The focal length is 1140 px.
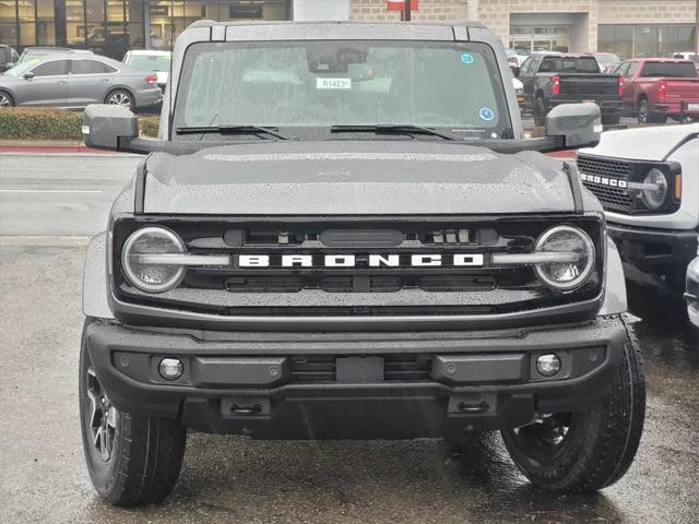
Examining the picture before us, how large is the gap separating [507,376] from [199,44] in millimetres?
2423

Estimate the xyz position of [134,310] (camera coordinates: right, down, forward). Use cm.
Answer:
(-71, 16, 376)

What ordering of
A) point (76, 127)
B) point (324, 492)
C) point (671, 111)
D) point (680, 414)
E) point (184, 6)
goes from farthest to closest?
point (184, 6), point (671, 111), point (76, 127), point (680, 414), point (324, 492)

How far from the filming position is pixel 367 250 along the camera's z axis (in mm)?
3793

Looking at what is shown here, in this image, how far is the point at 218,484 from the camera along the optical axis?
15.1 feet

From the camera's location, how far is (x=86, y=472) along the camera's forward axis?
4.77m

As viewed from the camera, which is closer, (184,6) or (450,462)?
(450,462)

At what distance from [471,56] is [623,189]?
2392 millimetres

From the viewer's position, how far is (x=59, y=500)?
4426mm

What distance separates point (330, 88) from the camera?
512 centimetres

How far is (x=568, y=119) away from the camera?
16.1 feet

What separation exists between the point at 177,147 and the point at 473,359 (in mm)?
1659

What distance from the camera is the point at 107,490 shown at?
4.25 meters

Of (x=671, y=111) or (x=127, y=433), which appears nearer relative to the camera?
(x=127, y=433)

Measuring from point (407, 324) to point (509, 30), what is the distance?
62.7 meters

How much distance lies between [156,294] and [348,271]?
2.10 feet

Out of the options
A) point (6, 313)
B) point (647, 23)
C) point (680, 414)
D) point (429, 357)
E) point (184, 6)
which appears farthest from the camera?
point (647, 23)

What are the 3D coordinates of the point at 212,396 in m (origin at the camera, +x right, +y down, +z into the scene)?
(-0.45, 0.44, 3.75)

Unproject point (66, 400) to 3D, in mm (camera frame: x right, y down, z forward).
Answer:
(-1447, 705, 5840)

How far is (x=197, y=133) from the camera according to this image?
4914 mm

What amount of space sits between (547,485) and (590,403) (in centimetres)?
65

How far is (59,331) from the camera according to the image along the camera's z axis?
7352mm

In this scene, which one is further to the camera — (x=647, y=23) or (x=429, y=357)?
(x=647, y=23)
